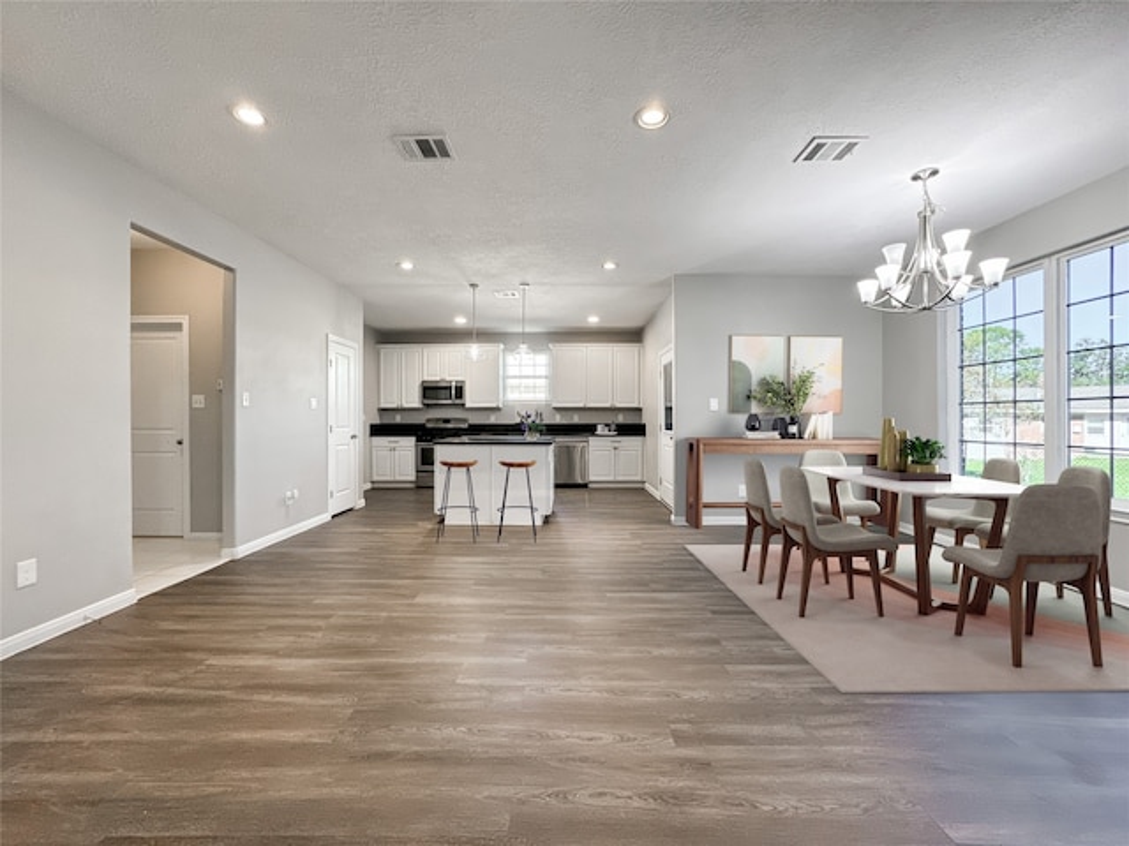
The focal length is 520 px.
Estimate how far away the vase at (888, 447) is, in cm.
369.9
